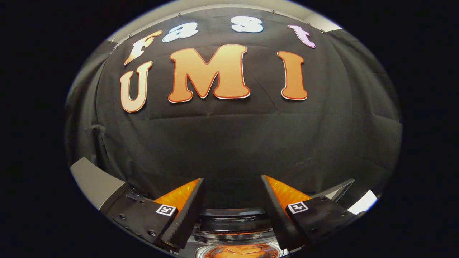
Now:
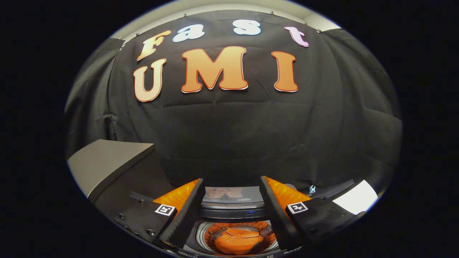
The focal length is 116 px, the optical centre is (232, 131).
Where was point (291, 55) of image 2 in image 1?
[299, 56]
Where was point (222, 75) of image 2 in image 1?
[218, 80]
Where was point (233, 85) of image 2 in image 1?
[232, 93]
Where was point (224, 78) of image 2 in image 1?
[220, 84]
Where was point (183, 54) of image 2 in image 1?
[171, 55]
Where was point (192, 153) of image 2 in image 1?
[185, 172]
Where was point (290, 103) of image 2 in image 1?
[299, 114]
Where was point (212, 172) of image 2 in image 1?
[210, 191]
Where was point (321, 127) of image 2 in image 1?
[330, 138]
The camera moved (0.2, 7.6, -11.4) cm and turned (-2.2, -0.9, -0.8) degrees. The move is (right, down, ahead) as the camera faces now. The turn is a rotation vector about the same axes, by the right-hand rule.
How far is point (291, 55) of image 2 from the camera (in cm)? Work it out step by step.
Same point in image 1: (299, 56)
Lens distortion: too large to triangulate
Estimated depth ~ 52.3 cm
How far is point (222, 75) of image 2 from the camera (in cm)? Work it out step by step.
Same point in image 1: (218, 80)
Lens distortion: too large to triangulate
Estimated depth ~ 55.9 cm
